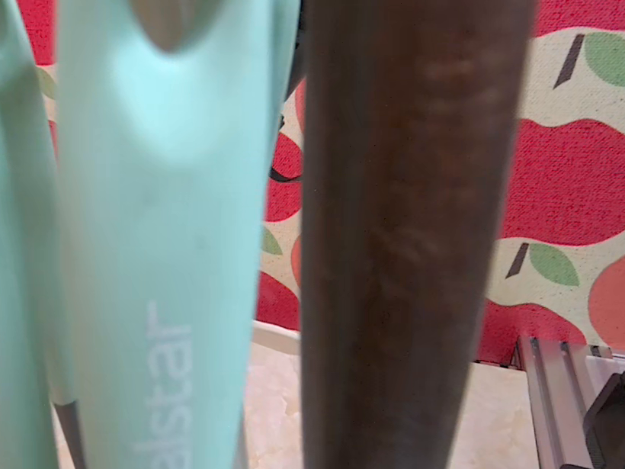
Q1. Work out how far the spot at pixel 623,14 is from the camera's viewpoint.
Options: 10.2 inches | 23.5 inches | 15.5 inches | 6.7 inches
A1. 23.5 inches

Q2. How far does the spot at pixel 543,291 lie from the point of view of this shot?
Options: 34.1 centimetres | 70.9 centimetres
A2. 70.9 centimetres

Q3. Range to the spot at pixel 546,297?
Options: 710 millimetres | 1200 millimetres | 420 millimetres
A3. 710 millimetres

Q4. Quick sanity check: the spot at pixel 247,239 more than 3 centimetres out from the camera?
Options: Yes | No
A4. Yes

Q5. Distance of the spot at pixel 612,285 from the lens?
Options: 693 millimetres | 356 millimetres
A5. 693 millimetres

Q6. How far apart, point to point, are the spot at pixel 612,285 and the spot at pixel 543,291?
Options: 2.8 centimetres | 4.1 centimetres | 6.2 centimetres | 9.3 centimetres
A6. 6.2 centimetres

